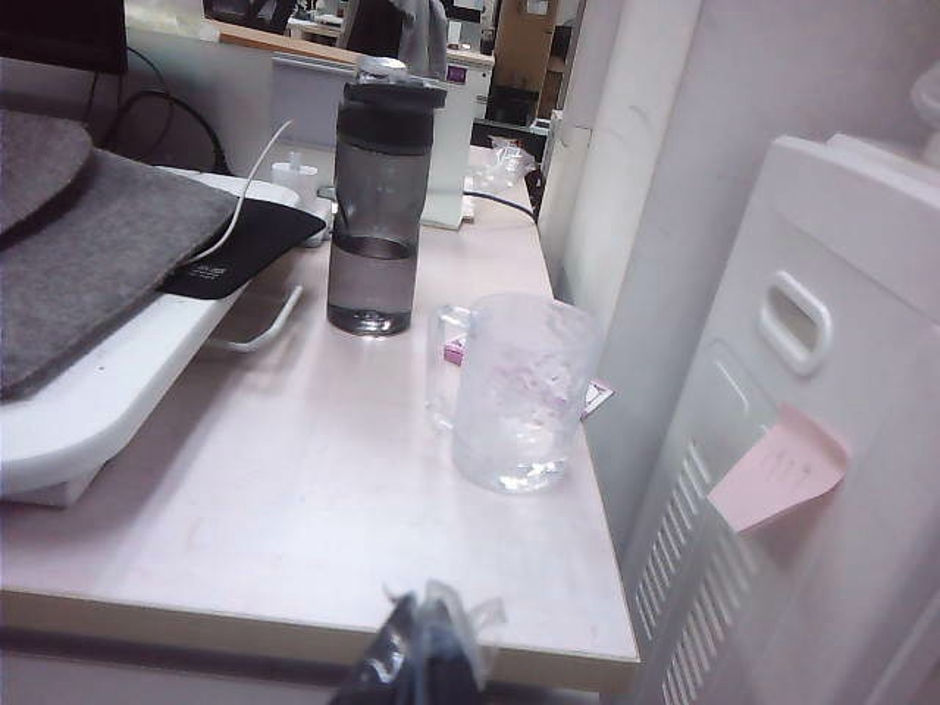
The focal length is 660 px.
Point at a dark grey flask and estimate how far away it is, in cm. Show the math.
Pixel: (378, 206)
Edge pixels: (357, 334), (393, 84)
Span in pixels = √((393 − 357)² + (334 − 84)²) = 253 px
Real span ≈ 19.5 cm
Depth = focal length × real span / span in pixels = 660 × 19.5 / 253 = 50.9 cm
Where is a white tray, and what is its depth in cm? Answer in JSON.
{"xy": [91, 404], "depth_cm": 31.7}
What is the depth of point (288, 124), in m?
0.759
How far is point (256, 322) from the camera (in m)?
0.530
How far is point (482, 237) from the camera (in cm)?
84.0
